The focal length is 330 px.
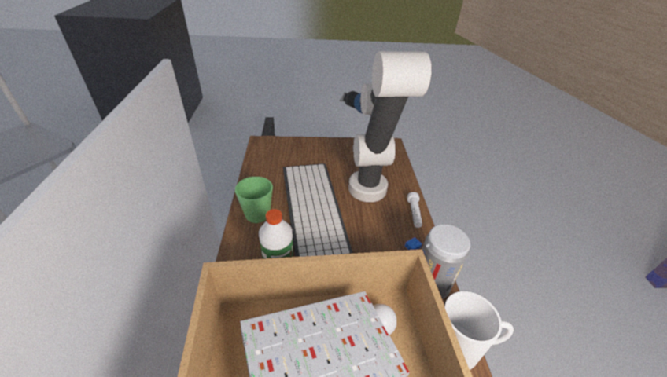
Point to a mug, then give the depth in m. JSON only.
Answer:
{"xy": [475, 324], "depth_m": 0.601}

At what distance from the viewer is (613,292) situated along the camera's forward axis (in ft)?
5.490

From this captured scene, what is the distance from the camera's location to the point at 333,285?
0.649 m

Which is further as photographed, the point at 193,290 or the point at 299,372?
the point at 193,290

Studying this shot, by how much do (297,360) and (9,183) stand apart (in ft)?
8.448

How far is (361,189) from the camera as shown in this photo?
2.885 ft

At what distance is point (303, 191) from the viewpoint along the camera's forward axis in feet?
2.936

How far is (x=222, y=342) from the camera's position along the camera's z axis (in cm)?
58.9

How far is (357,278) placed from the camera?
2.108 ft

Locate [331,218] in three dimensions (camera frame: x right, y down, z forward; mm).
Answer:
(-5, 76, 821)

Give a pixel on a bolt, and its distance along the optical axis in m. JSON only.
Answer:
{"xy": [414, 208], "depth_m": 0.851}

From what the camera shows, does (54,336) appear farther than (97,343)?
No

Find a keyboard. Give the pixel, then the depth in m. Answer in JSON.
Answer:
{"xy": [315, 212], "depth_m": 0.835}

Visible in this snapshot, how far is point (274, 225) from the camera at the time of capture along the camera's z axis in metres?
0.621

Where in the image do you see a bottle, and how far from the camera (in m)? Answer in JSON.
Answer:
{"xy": [275, 236], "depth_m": 0.625}

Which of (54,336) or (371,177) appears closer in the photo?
(54,336)

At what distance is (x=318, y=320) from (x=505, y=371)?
1231 mm

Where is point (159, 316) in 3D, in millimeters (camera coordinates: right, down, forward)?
(-477, 350, 897)

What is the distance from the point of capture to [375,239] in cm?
79.5

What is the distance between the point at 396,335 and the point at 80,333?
57.3 centimetres

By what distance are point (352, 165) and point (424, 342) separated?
560 millimetres
